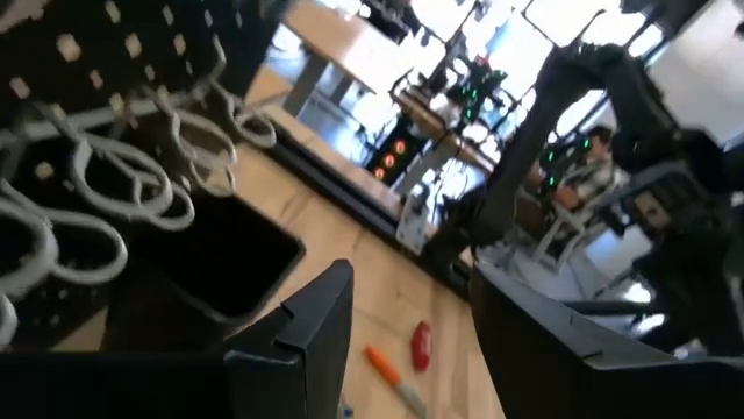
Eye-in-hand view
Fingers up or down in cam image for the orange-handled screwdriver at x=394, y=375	down
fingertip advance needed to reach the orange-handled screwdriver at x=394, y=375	9.2 inches
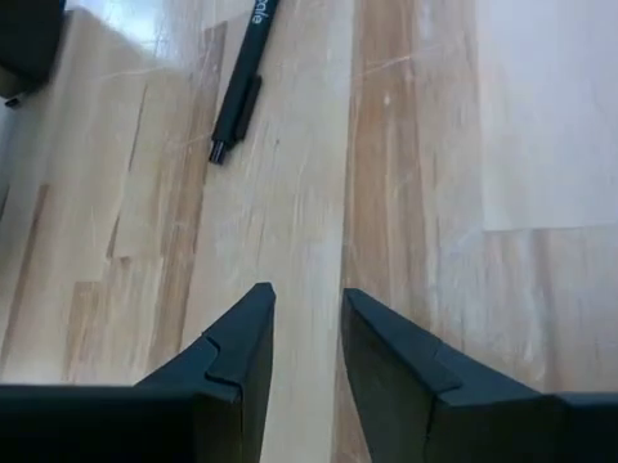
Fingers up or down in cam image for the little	up
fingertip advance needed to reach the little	3.9 inches
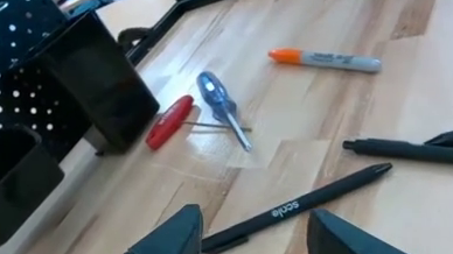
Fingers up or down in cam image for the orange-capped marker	up
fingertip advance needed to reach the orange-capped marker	10.7 inches
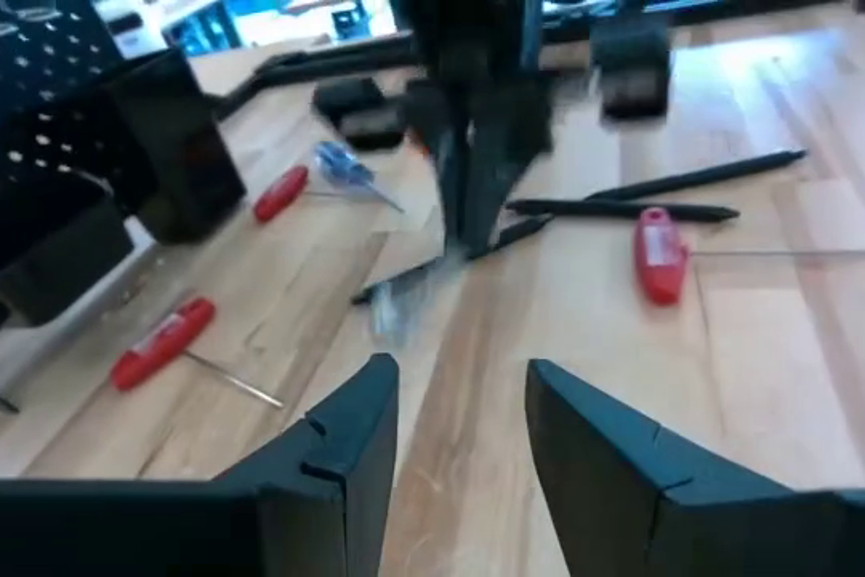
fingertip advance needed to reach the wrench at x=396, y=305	8.1 inches
